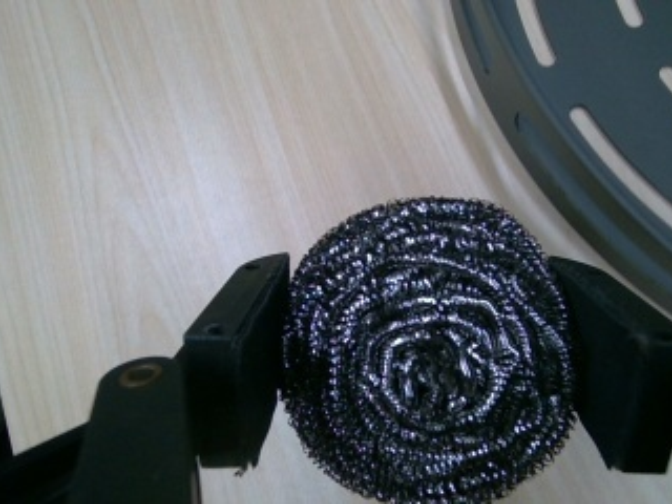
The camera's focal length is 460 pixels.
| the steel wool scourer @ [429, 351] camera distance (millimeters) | 68 |
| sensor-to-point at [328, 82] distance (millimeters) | 199 |
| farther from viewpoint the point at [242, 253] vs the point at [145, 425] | point at [242, 253] |
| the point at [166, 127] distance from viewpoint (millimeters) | 207 |
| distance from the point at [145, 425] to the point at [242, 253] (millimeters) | 141 |
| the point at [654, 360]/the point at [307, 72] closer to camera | point at [654, 360] |
